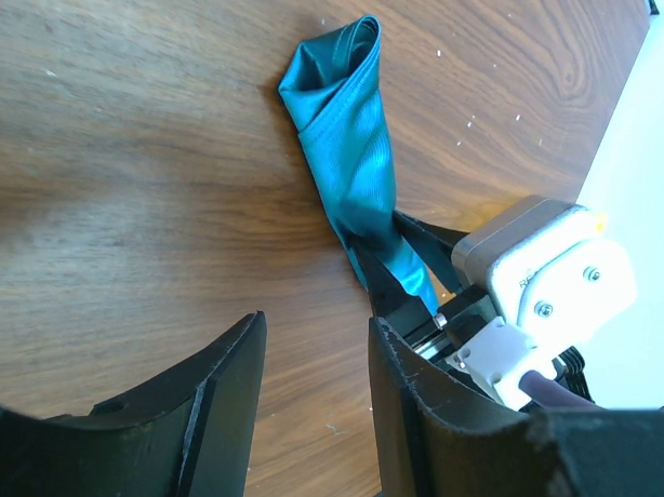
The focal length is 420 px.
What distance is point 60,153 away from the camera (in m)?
0.159

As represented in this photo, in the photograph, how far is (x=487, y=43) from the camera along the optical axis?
332mm

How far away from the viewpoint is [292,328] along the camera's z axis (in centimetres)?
29.2

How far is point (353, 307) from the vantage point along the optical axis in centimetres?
33.4

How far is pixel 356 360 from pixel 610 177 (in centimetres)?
60.3

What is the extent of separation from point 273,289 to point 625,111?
72.0cm

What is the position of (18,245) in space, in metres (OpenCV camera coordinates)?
(-0.119, -0.001, 0.160)

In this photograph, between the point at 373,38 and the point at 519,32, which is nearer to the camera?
the point at 373,38

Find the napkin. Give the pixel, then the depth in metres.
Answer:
[348, 132], 0.233 metres

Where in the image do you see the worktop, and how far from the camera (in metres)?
[116,186], 0.177 metres

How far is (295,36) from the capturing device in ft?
0.689

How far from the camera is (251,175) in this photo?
0.222 m

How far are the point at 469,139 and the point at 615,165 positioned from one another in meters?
0.489

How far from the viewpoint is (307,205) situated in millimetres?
259

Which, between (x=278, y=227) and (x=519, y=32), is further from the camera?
(x=519, y=32)

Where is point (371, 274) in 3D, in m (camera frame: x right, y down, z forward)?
(0.023, 0.016, 0.246)

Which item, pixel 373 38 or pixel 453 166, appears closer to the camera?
pixel 373 38

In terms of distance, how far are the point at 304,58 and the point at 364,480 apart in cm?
46.0

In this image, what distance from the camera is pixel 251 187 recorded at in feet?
0.738
